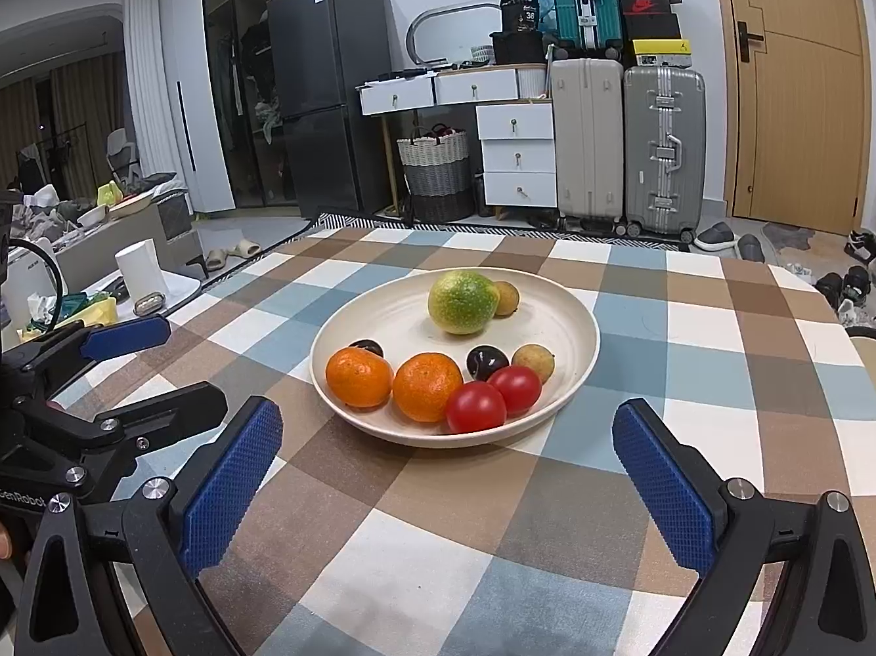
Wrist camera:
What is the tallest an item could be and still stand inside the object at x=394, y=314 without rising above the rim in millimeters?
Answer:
26 mm
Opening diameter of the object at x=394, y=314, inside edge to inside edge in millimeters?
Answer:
189 mm
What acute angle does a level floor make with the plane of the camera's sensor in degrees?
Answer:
57°
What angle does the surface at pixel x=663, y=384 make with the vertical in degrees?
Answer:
90°
